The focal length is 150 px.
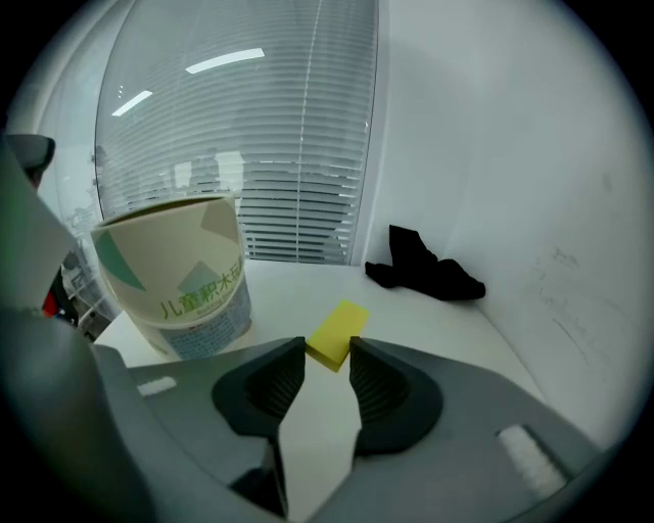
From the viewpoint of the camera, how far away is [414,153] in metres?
0.297

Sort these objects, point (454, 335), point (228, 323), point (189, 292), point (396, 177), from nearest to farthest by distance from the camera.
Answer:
point (189, 292) → point (228, 323) → point (454, 335) → point (396, 177)

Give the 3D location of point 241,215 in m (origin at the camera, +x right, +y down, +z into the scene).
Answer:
(-0.247, -0.129, 0.397)

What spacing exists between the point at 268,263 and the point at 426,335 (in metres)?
0.403

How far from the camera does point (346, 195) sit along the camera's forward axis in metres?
0.390

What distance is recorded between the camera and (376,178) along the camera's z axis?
33.0cm

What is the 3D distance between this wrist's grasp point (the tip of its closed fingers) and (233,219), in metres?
0.157

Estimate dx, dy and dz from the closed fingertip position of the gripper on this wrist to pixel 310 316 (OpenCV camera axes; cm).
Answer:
(-2.5, 4.5, 15.2)

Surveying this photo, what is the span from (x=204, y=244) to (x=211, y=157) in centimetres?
39.0

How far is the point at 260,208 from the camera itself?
0.394 m

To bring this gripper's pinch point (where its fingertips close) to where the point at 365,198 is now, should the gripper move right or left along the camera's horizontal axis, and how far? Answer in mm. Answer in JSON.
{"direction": "right", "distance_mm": 97}

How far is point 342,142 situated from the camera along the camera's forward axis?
328 millimetres

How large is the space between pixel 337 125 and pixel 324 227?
0.888 ft

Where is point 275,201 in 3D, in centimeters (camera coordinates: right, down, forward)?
(-14.3, -15.8, 38.8)

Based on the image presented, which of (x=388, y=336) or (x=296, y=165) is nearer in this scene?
(x=388, y=336)

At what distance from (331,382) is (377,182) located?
0.394 metres

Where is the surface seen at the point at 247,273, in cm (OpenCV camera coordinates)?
(-19.8, 3.2, 35.4)

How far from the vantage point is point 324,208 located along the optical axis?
15.98 inches

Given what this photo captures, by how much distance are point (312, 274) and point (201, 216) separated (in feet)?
0.944

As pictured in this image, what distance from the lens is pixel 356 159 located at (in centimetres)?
34.8

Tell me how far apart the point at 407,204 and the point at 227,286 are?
0.409 metres

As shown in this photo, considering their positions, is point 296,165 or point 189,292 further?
point 296,165

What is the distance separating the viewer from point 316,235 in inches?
17.32

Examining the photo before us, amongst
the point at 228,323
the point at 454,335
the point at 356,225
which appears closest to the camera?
the point at 228,323

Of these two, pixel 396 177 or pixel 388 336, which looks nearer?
pixel 388 336

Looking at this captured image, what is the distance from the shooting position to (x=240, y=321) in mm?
188

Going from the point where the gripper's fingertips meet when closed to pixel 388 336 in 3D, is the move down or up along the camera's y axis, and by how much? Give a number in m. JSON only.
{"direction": "down", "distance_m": 0.073}
